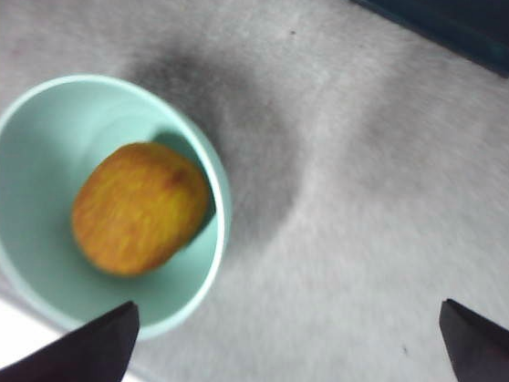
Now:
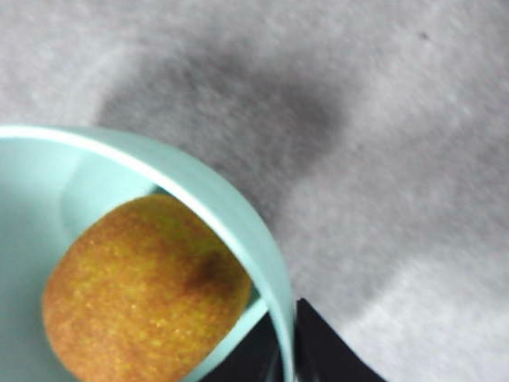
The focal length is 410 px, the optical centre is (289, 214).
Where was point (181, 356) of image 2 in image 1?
[163, 228]
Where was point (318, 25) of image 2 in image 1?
[235, 33]
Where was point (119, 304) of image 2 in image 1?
[124, 196]
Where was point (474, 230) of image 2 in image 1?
[345, 146]
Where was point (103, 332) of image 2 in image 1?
[113, 215]
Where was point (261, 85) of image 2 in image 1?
[207, 72]
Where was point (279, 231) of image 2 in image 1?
[228, 166]
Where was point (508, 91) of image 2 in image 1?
[345, 57]
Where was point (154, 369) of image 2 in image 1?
[147, 238]
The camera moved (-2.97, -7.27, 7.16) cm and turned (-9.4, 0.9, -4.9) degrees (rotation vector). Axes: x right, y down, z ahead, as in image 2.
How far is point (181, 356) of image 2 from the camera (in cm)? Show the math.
Same point in image 1: (163, 228)
Lens distortion: small
Corrected for the turn = (163, 228) rotated by (9.4, -0.9, 4.9) degrees = (157, 149)
Parallax in y = 149 − 356 = -207 px
Pixels from centre = 149 − 214 = -65 px
Depth = (focal length × move down − pixels from centre × move ahead) ÷ parallax = (410 × (-7.27) − (-65) × 7.16) ÷ (-207) = (-2980.7 − (-465.4)) ÷ (-207) = -2515.3 ÷ (-207) = 12.2 cm
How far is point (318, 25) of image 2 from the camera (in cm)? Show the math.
Same point in image 1: (235, 33)
Lens distortion: small
Corrected for the turn = (235, 33) rotated by (9.4, -0.9, 4.9) degrees = (243, -60)
Parallax in y = -60 − 25 = -85 px
Pixels from centre = -60 − 214 = -274 px
Depth = (focal length × move down − pixels from centre × move ahead) ÷ parallax = (410 × (-7.27) − (-274) × 7.16) ÷ (-85) = (-2980.7 − (-1961.84)) ÷ (-85) = -1018.86 ÷ (-85) = 12.0 cm
